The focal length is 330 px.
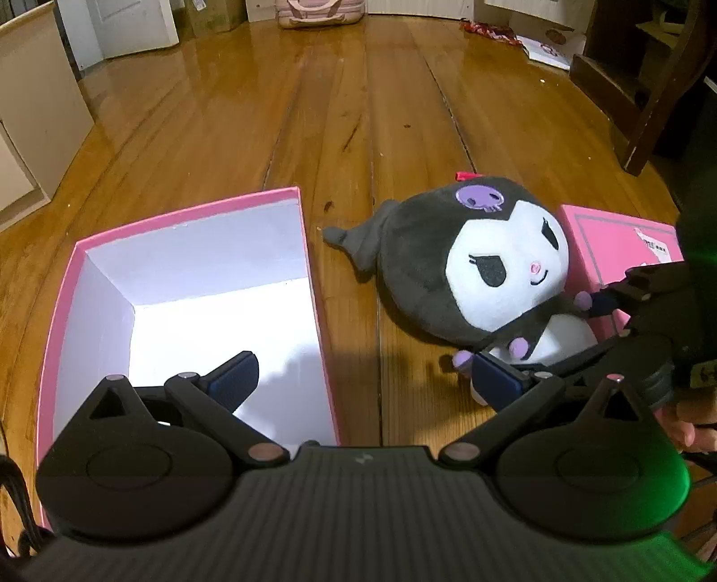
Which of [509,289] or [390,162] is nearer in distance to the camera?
[509,289]

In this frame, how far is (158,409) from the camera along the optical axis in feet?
0.268

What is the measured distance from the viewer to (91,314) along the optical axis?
0.207 meters

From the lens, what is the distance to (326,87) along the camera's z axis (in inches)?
21.11

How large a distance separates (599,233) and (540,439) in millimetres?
301

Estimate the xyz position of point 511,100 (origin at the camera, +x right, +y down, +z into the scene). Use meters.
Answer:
(0.289, -0.344, 0.535)

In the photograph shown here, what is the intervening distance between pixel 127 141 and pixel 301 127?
1.175 feet

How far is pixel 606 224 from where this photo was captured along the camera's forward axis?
0.912 ft

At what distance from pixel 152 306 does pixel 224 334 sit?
0.091 meters

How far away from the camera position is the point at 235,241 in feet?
0.792

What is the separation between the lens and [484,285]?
0.189 m

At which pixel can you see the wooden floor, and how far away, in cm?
[358, 111], 48.0 cm

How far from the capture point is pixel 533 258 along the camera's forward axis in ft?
0.619

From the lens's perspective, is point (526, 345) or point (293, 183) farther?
point (293, 183)

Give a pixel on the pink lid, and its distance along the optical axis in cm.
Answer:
(619,242), 26.5 cm

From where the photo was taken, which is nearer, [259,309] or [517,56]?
[259,309]

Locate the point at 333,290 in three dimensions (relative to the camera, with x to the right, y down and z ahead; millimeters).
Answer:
(-26, 12, 300)

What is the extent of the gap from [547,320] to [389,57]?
70.1 cm

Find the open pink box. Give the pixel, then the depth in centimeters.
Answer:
(224, 321), 27.8 centimeters

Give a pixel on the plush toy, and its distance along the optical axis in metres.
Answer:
[475, 264], 0.190 metres

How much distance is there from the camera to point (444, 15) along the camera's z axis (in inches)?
35.45
